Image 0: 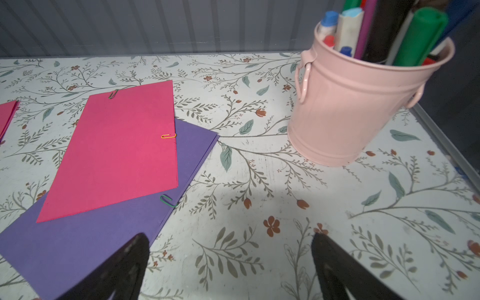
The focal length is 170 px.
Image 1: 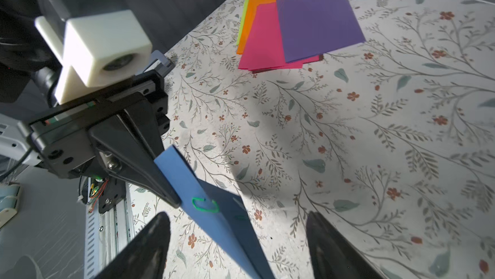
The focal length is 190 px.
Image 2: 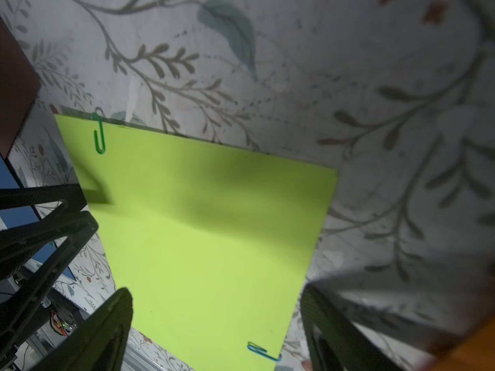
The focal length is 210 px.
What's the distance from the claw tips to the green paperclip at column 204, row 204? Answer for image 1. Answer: 3.4 cm
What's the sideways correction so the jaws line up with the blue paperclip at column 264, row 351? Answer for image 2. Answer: right 2.7 cm
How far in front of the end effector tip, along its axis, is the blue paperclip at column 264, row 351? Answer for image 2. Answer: 0.9 cm
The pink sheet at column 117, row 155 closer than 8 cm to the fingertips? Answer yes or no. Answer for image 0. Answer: no
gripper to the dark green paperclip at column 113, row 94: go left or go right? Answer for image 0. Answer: left
